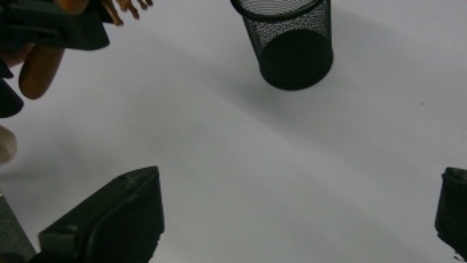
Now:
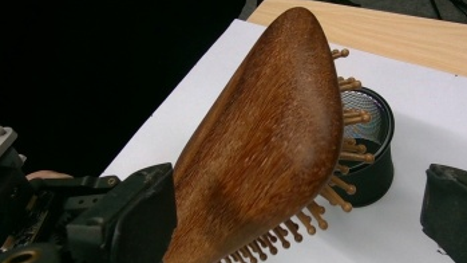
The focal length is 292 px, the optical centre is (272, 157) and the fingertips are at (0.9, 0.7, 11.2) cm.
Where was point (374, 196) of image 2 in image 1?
[307, 79]
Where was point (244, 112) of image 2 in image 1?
out of view
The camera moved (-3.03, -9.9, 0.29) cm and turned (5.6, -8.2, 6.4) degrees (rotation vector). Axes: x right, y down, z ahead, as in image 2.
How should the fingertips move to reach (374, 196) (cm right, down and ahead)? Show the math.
Match in image 1: (307, 79)
Lens distortion: small
Without the rotation = (307, 79) rotated by (-5.6, 8.2, -6.4) degrees = (342, 102)
Shift in y = 102 − 196 = -94 px
Pixels from centre = 102 − 157 = -55 px
Depth = (focal length × move down − pixels from centre × move ahead) ÷ shift = (292 × (-9.9) − (-55) × 0.29) ÷ (-94) = (-2890.8 − (-15.95)) ÷ (-94) = -2874.85 ÷ (-94) = 30.6 cm
Right of the camera = (x − centre x) × depth ÷ focal length = (374 − 272) × 30.6 ÷ 292 = 10.7 cm
Down from the camera = (y − centre y) × depth ÷ focal length = (196 − 157) × 30.6 ÷ 292 = 4.1 cm
From the fingertips = (right, down, depth) − fingertips = (10.7, 4.1, 30.6) − (0.9, 0.7, 11.2) = (9.8, 3.4, 19.4) cm
If I closed now, would that point be between the fingertips? no
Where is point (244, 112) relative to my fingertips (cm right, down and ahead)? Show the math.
Match in image 1: out of view, so can't triangulate
Depth by eye ≈ 11.0 cm
Right of the camera = (x − centre x) × depth ÷ focal length = (244 − 272) × 11.0 ÷ 292 = -1.1 cm
Down from the camera = (y − centre y) × depth ÷ focal length = (112 − 157) × 11.0 ÷ 292 = -1.7 cm
From the fingertips = (right, down, depth) − fingertips = (-1.1, -1.7, 11.0) − (0.9, 0.7, 11.2) = (-2.0, -2.4, -0.2) cm
If I closed now, would that point be between the fingertips? no
